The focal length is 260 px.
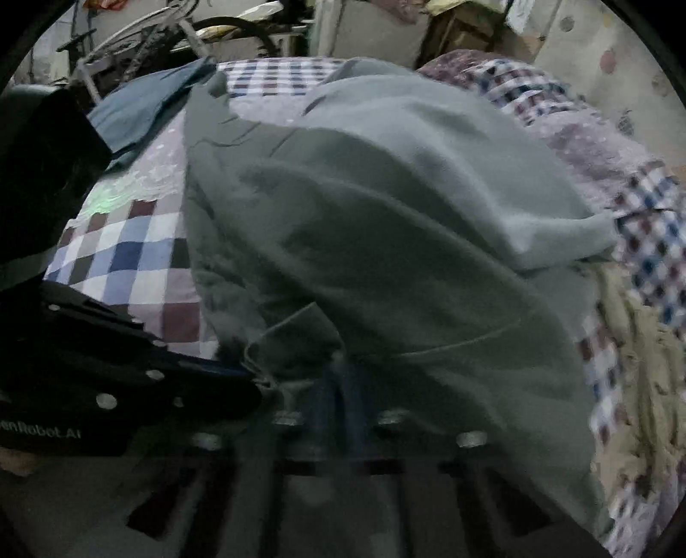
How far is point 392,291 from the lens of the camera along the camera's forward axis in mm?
127

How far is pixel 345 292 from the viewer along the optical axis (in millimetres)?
131

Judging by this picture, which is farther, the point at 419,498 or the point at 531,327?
the point at 531,327

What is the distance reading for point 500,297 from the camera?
119 mm

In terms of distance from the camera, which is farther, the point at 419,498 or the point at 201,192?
the point at 201,192

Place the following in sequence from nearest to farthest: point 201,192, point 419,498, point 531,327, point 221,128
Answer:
point 419,498
point 531,327
point 201,192
point 221,128

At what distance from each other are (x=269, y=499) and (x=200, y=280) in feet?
0.532

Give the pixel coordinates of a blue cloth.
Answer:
[142, 107]

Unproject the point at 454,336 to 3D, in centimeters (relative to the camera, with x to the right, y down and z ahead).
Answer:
(5.9, 1.9, 12.5)

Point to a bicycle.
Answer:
[172,34]

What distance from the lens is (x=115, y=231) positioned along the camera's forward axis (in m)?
0.181

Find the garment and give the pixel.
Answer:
(386, 241)

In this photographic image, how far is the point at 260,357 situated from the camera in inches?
5.58

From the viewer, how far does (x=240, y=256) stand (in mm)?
159

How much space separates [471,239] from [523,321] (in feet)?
0.172

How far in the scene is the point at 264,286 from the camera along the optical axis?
5.75 inches

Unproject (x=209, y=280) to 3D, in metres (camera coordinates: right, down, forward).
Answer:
(-0.090, -0.013, 0.170)

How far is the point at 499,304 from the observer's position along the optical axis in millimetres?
120

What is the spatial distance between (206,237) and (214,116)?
20.7cm

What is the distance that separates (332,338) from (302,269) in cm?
3.8
